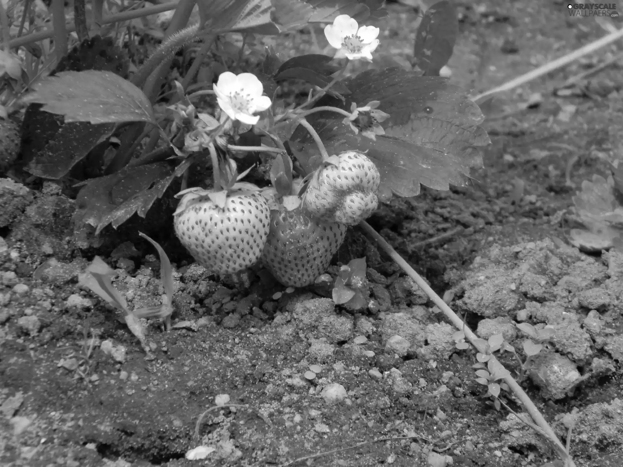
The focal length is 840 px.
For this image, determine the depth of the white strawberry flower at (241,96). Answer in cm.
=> 30.5 cm
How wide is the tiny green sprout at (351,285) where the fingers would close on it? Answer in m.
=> 0.012 m
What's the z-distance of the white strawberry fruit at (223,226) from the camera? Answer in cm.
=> 29.9 cm
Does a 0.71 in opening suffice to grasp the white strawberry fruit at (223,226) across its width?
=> nope
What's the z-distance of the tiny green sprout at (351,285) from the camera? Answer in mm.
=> 331 mm
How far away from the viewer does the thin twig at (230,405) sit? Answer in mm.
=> 289 mm
